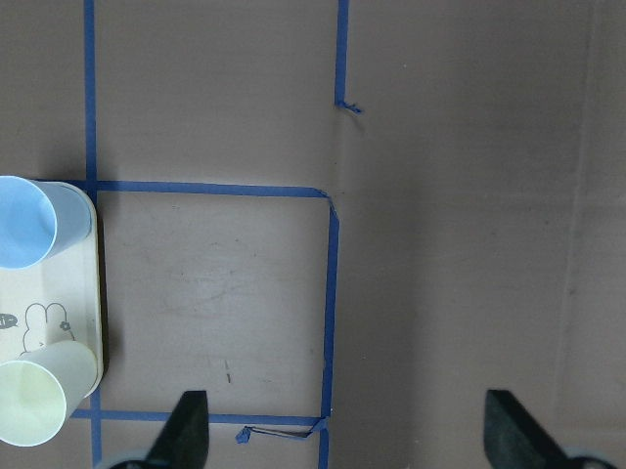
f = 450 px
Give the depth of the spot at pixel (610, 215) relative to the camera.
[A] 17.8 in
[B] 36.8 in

[A]

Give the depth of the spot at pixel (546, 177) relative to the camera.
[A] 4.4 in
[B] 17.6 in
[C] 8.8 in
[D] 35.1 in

[B]

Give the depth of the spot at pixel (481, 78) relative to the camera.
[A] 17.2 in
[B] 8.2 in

[A]

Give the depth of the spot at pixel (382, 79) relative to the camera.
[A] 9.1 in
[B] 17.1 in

[B]

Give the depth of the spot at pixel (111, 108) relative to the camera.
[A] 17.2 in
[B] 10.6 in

[A]

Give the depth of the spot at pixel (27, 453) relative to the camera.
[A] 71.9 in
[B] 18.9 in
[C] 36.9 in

[B]

